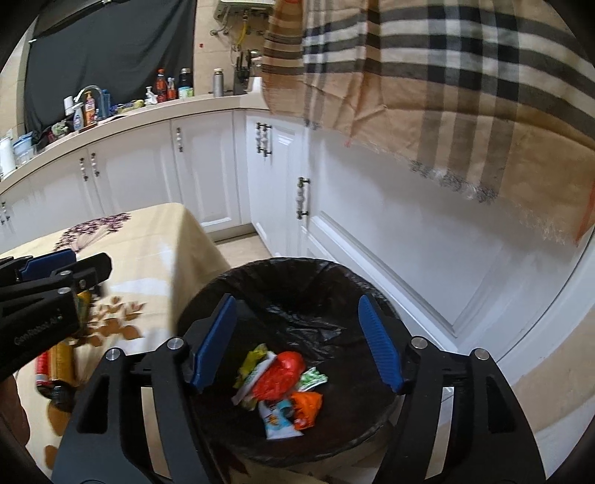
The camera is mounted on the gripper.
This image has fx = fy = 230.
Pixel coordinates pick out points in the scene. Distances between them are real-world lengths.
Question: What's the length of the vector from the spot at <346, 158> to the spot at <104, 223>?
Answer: 45.5 centimetres

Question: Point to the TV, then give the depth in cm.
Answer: no TV in this image

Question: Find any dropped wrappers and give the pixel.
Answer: <280, 385>

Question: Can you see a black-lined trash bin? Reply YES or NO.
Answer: YES

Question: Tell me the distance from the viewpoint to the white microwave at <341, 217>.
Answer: no white microwave visible

